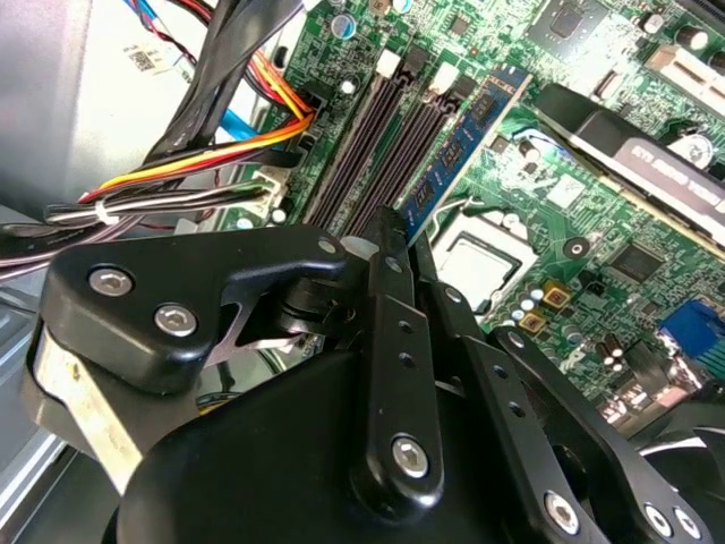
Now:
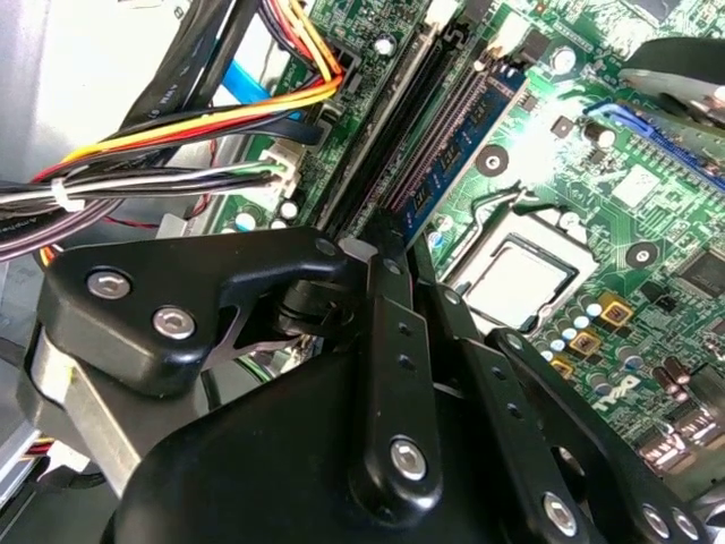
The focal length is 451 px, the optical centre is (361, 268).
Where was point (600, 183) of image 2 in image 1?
[536, 189]
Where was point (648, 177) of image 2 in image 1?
[575, 184]
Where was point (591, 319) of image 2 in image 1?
[537, 302]
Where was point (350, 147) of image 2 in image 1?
[326, 164]
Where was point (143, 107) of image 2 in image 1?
[160, 149]
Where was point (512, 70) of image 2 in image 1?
[449, 105]
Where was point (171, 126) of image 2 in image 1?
[182, 161]
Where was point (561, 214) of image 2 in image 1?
[504, 215]
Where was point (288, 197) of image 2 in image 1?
[276, 206]
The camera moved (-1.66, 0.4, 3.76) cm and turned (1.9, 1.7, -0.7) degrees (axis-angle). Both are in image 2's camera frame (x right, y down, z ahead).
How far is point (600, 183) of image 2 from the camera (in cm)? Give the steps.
Match in image 1: (536, 189)
Lens distortion: small
With the camera's turn undone = (536, 189) rotated by (-1.9, -1.7, 0.7) degrees = (521, 207)
Parallax in x = 521 - 600 = -79 px
Pixels from centre = 521 - 361 = 160 px
Depth = (focal length * move right - pixels from centre * move ahead) / parallax = (451 * (-1.66) - 160 * 3.76) / (-79) = (-748.66 - 601.6) / (-79) = -1350.26 / (-79) = 17.1 cm
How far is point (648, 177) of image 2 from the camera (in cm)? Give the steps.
Match in image 1: (575, 184)
Lens distortion: small
With the camera's turn undone = (575, 184) rotated by (-1.9, -1.7, 0.7) degrees = (559, 203)
Parallax in x = 559 - 648 = -89 px
Pixels from centre = 559 - 361 = 198 px
Depth = (focal length * move right - pixels from centre * move ahead) / parallax = (451 * (-1.66) - 198 * 3.76) / (-89) = (-748.66 - 744.48) / (-89) = -1493.14 / (-89) = 16.8 cm
